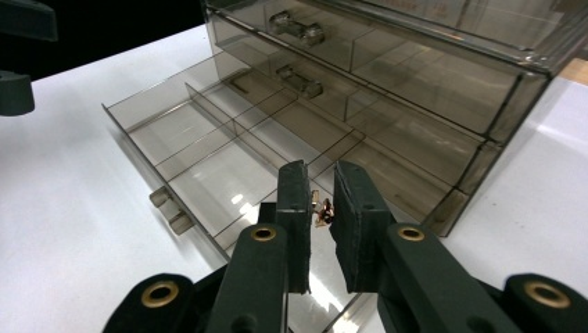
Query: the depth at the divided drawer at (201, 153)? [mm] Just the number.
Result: 226
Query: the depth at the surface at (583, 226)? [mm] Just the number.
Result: 170
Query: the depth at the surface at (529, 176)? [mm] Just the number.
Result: 195
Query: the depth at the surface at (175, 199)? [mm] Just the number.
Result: 172
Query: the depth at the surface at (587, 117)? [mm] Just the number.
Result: 230
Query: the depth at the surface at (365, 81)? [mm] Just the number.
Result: 154
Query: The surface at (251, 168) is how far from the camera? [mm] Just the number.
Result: 212
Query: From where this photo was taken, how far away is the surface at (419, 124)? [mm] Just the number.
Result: 141
